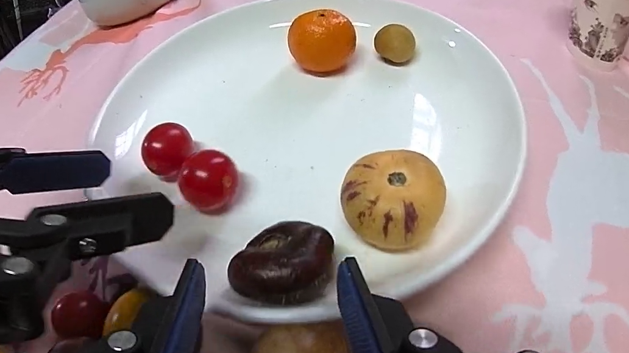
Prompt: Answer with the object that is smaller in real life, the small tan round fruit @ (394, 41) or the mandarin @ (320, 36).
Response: the small tan round fruit

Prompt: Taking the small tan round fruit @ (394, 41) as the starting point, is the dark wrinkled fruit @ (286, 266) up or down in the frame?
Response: down

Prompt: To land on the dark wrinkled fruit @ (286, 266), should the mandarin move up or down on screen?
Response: down

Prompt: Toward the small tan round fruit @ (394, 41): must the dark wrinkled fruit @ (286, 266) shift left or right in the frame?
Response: right

